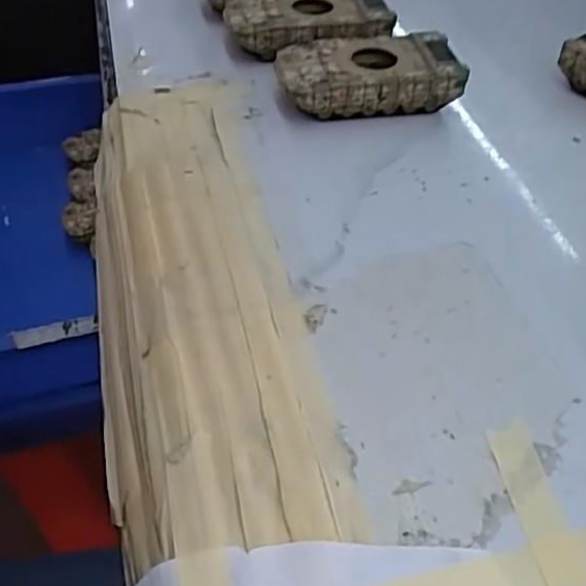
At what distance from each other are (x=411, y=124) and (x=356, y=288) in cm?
12.9

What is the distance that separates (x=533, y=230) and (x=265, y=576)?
19.6 cm

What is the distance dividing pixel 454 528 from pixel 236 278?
0.126m

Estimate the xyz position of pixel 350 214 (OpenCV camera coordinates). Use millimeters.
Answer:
(27, -36, 317)

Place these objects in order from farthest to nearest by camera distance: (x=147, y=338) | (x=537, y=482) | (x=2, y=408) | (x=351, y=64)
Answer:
(x=2, y=408) → (x=351, y=64) → (x=147, y=338) → (x=537, y=482)

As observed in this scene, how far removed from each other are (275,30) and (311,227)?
0.149m

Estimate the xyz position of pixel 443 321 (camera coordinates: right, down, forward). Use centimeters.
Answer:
(5.9, 1.1, 27.1)

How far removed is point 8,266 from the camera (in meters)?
0.704

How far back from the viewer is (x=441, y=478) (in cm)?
22.4

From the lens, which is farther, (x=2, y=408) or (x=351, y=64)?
(x=2, y=408)

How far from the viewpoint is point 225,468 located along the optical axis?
21.8 centimetres

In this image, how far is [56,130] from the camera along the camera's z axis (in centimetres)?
70.1

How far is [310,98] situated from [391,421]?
185 millimetres

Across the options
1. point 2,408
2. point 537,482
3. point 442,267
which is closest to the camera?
point 537,482

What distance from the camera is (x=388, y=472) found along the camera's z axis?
0.741 ft

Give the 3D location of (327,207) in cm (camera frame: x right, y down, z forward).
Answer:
(1.6, -4.0, 31.9)

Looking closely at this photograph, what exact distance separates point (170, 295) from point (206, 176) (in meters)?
0.081

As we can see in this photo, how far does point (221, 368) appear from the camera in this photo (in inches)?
9.61

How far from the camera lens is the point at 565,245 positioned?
0.304m

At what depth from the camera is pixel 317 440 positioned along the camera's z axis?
0.230 meters

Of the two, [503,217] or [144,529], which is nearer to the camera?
[144,529]

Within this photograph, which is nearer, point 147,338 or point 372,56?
point 147,338

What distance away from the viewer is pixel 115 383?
10.14 inches
